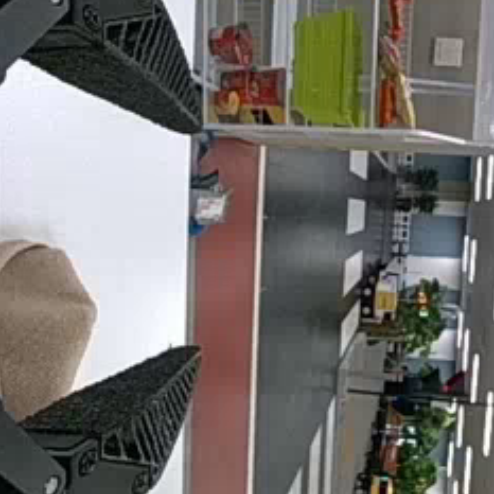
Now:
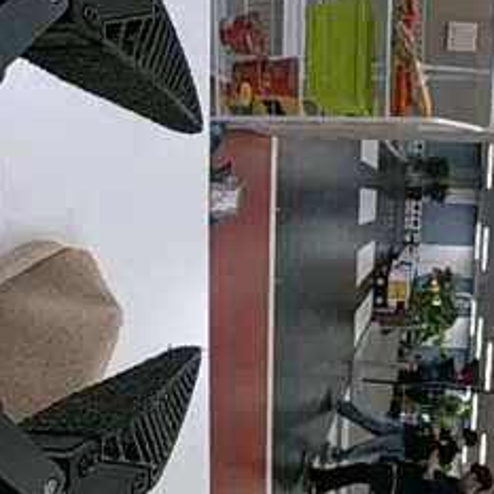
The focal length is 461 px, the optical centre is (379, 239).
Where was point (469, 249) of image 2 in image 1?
[457, 260]
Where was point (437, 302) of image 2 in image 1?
[424, 313]
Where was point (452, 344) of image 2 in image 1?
[438, 356]
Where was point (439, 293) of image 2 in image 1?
[426, 304]
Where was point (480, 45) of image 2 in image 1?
[465, 61]
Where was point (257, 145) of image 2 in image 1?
[245, 153]
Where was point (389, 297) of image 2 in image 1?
[376, 308]
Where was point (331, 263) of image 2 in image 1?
[318, 273]
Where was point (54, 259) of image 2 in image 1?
[27, 257]
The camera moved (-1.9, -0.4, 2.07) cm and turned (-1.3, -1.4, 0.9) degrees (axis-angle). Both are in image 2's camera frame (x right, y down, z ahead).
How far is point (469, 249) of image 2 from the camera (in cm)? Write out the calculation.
Match in image 1: (457, 260)
Lens distortion: small
Corrected for the turn = (457, 260) rotated by (1.3, 1.4, -0.9) degrees = (469, 248)
Disparity in y = 248 - 249 = -1 px, too small to triangulate
Estimated depth ≈ 995.3 cm
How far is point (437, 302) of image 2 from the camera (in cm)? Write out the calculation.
Match in image 1: (424, 313)
Lens distortion: small
Corrected for the turn = (424, 313) rotated by (1.3, 1.4, -0.9) degrees = (436, 302)
Disparity in x = 436 - 437 = -1 px, too small to triangulate
Estimated depth ≈ 878.3 cm
